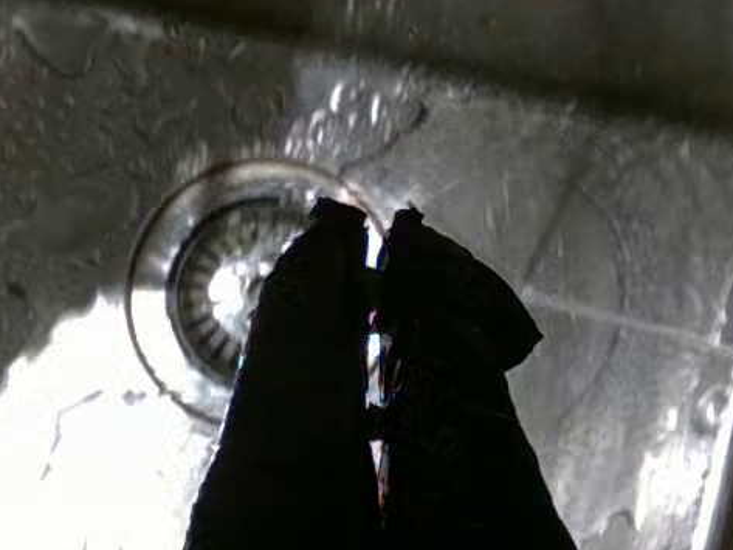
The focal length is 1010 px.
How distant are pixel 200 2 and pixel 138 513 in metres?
0.21

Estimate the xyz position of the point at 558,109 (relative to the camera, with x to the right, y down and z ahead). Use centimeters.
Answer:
(8.1, -7.0, 44.7)

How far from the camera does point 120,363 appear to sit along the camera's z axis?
1.343 ft

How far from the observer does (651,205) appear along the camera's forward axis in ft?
1.53

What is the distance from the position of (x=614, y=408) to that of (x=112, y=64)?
0.880 ft

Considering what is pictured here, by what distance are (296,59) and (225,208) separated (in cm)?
6.6

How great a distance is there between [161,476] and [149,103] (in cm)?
15.5

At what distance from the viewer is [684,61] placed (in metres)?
0.38

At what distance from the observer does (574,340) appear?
0.47m

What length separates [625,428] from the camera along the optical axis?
1.563ft

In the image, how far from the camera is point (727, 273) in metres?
0.48

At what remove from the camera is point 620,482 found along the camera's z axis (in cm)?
47.9

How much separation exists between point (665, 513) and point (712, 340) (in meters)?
0.08

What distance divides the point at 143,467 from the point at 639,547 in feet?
0.78

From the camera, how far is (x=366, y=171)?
42.9 cm

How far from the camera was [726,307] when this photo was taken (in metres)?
0.48

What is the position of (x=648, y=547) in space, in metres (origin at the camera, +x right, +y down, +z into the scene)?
(0.132, 0.129, 0.486)

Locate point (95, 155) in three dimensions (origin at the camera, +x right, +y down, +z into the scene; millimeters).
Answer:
(-107, -47, 396)
